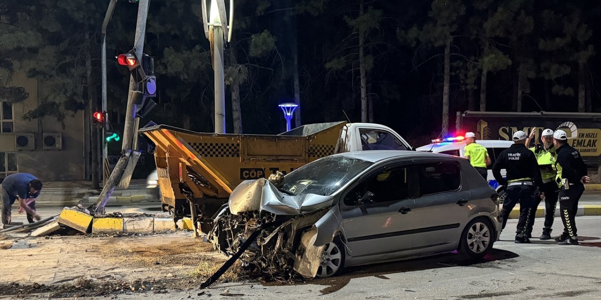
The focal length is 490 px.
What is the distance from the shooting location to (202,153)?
7.95m

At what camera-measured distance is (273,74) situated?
25.3m

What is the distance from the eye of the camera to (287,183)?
6.52 meters

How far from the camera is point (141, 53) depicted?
9.95m

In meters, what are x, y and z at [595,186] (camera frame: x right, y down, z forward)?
(11.51, 1.42, 18.98)

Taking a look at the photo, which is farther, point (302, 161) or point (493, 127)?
point (493, 127)

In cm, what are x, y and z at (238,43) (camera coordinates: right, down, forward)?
(-310, -532, 2419)

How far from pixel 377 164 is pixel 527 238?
11.4 ft

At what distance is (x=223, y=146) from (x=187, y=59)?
1411 centimetres

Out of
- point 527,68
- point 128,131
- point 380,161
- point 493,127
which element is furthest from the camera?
point 527,68

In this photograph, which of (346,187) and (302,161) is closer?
(346,187)

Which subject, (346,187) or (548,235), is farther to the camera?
(548,235)

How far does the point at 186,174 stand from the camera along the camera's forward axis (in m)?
7.99

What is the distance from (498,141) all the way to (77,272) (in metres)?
10.3

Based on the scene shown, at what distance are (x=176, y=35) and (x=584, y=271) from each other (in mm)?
20054

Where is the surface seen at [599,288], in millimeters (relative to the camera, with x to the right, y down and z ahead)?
(3277, 1521, 5328)

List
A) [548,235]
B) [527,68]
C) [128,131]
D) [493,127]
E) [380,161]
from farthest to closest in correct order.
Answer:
[527,68] > [493,127] > [128,131] > [548,235] > [380,161]

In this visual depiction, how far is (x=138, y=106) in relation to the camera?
10039 millimetres

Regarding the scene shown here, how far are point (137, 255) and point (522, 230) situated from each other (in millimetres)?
5983

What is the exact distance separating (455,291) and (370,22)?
18890 mm

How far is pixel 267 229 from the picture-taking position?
541 centimetres

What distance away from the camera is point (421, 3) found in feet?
81.4

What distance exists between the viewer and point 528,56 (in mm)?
23281
